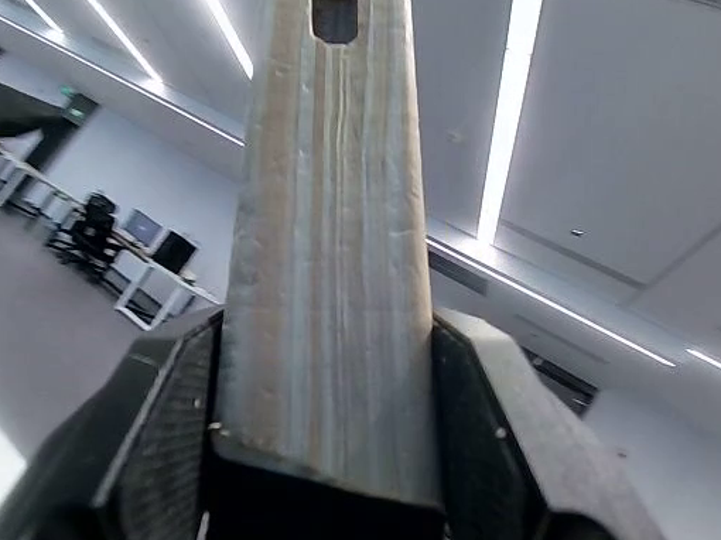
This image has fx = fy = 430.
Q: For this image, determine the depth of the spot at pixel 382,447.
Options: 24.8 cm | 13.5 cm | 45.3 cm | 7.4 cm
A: 7.4 cm
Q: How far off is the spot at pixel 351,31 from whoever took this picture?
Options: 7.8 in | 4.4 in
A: 4.4 in
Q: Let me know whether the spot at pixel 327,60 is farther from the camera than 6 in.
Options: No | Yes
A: No
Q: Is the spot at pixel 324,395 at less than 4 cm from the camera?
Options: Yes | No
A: No
